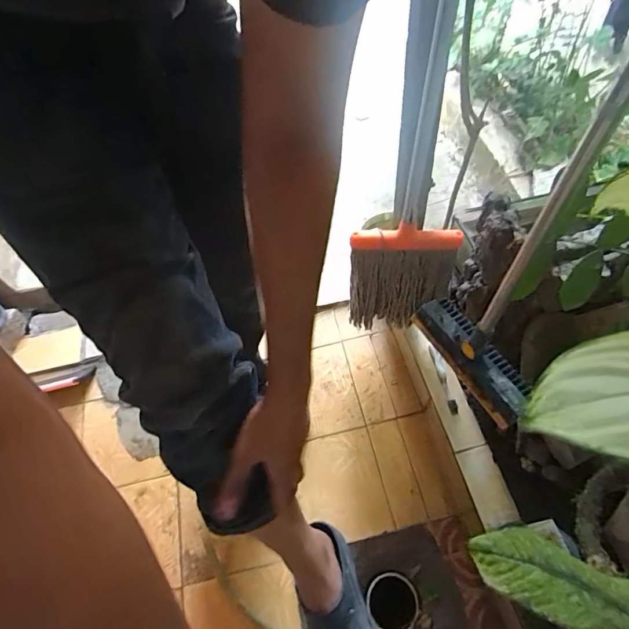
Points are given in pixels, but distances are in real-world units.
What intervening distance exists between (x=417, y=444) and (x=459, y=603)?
0.328 metres

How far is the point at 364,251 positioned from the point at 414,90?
291 millimetres

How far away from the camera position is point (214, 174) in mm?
540

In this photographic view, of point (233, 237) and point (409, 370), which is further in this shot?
point (409, 370)

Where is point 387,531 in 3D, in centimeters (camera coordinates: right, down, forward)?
(16.7, 49.9, 95.0)

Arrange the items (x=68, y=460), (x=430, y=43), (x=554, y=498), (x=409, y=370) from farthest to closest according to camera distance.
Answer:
(x=409, y=370)
(x=554, y=498)
(x=430, y=43)
(x=68, y=460)

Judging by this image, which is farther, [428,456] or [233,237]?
[428,456]

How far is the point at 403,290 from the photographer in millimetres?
887

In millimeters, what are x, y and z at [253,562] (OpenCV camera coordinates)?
(-131, 532, 886)

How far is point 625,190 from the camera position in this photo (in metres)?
0.360

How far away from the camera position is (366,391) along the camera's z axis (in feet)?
3.634

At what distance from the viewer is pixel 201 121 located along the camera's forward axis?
1.659 ft

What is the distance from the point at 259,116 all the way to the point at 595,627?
53.8cm

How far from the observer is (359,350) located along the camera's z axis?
3.822 feet

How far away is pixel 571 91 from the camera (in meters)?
1.298

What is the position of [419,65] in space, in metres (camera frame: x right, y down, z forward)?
(0.142, -0.337, 0.559)

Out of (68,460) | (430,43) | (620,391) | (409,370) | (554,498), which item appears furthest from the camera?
(409,370)

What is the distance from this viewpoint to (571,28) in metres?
1.266

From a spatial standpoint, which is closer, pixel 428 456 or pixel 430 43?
pixel 430 43

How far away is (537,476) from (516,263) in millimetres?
612

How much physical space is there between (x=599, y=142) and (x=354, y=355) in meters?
0.882

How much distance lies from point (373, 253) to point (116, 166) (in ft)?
1.685

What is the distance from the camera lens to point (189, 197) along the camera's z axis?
535 millimetres
